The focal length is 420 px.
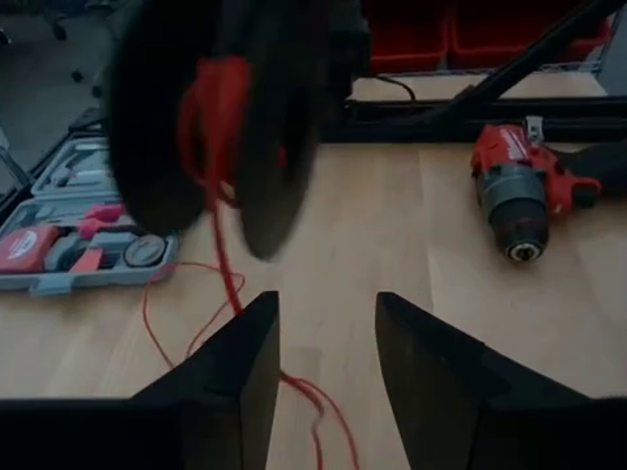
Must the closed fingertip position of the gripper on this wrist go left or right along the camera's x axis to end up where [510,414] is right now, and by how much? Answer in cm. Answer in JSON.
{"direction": "right", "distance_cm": 2.1}

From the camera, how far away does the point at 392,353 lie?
0.092 m

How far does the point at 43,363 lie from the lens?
13.35 inches

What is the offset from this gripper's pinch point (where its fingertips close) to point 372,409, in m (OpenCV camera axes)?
(0.037, 0.101, 0.185)

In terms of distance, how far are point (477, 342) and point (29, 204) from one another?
20.60 inches

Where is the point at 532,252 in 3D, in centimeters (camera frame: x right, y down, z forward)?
(17.9, 1.5, 35.6)

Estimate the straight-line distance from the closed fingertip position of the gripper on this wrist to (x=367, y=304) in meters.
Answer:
0.255

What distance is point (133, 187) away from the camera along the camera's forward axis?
99 mm

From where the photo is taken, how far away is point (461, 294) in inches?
14.17

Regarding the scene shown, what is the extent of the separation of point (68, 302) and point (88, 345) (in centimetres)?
6.1

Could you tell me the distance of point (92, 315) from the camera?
372 millimetres

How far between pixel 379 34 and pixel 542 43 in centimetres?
143.3

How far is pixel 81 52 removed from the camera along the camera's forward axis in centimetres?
326.3

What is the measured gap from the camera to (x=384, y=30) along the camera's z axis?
1741mm

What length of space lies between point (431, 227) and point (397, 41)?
1.527m

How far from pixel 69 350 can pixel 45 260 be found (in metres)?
0.108

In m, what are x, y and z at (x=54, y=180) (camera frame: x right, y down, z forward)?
(-0.318, -0.066, 0.498)

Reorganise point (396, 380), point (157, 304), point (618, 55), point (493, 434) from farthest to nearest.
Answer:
point (618, 55) > point (157, 304) > point (396, 380) > point (493, 434)

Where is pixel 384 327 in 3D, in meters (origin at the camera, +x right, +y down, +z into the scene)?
(0.016, 0.021, 0.097)

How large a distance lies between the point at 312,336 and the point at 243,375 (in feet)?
0.931

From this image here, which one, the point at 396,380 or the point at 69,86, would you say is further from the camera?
the point at 69,86

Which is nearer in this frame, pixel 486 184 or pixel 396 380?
pixel 396 380

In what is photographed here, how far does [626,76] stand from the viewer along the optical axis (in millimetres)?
2073

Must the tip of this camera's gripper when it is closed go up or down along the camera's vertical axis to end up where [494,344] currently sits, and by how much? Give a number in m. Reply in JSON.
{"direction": "down", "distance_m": 0.062}

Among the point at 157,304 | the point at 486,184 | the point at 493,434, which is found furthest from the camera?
the point at 486,184

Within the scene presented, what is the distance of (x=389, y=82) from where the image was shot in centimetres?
63.1

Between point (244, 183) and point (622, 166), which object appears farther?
point (622, 166)
